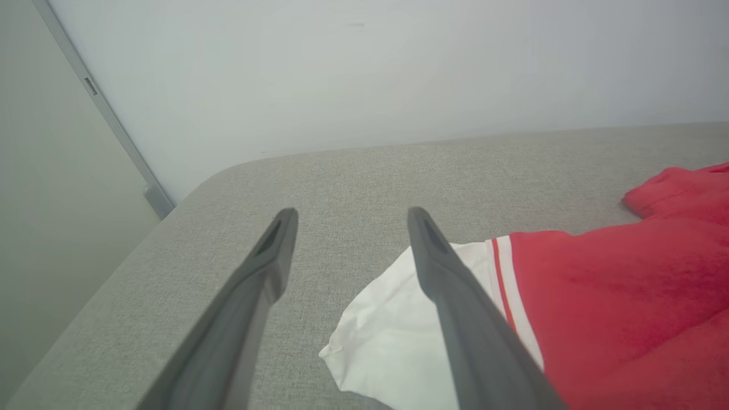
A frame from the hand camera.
Q: Checking: how far is the pale wall at pixel 369,68 from my camera right now? Round it. Tell me briefly.
A: About 53 cm from the camera.
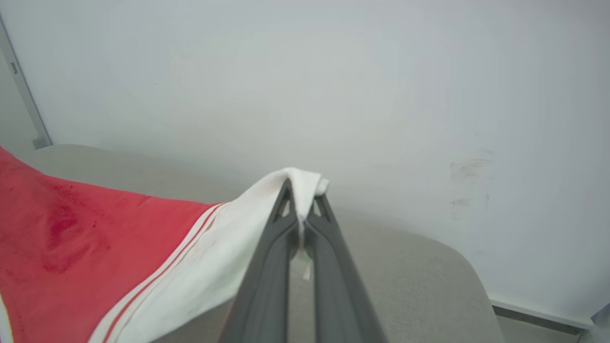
Q: Checking: how far is the pale wall at pixel 331,66 from my camera right now? Round it. Tell me briefly.
A: About 54 cm from the camera.
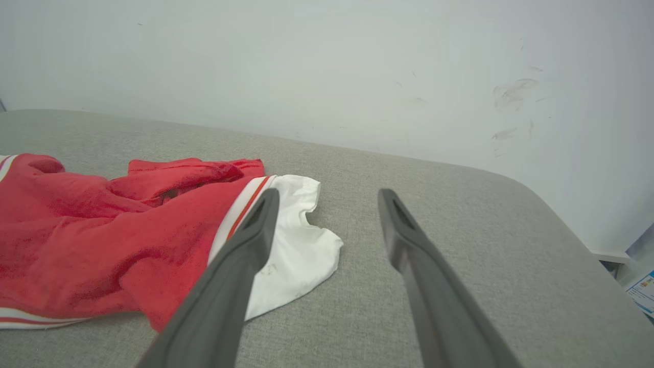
Q: Checking: how far is the scuffed white wall at pixel 357,67 from my camera right now? Round it. Tell me briefly.
A: About 53 cm from the camera.
